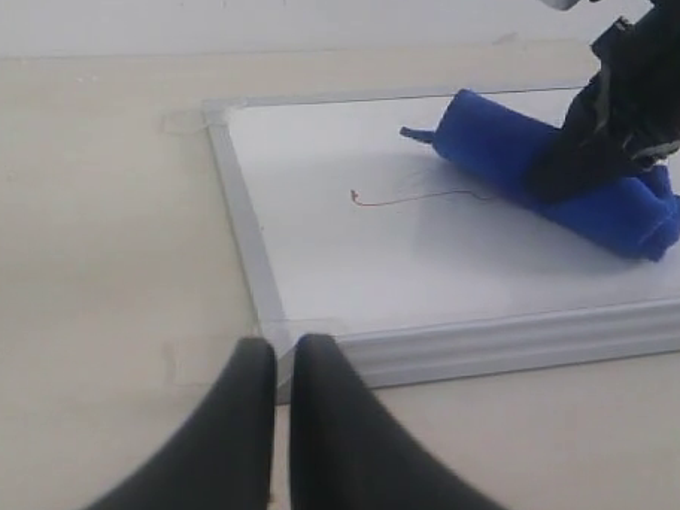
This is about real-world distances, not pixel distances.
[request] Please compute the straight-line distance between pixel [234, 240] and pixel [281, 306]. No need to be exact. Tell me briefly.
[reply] The 3D distance between pixel [234, 240] and pixel [281, 306] comes to 3 inches.
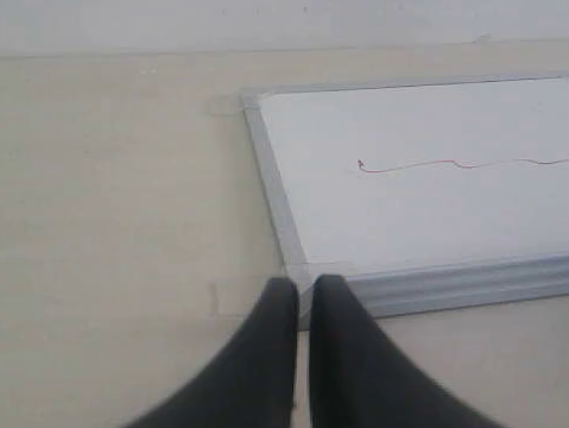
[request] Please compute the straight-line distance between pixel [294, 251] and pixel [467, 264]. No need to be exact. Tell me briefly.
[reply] The 3D distance between pixel [294, 251] and pixel [467, 264] comes to 4 inches.
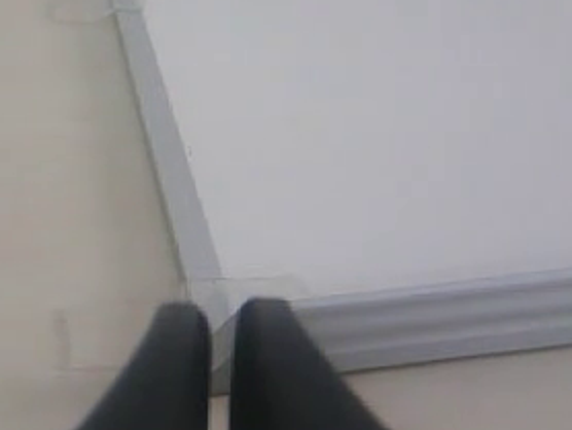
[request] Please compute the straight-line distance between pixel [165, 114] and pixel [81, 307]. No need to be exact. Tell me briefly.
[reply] The 3D distance between pixel [165, 114] and pixel [81, 307] comes to 4 inches.
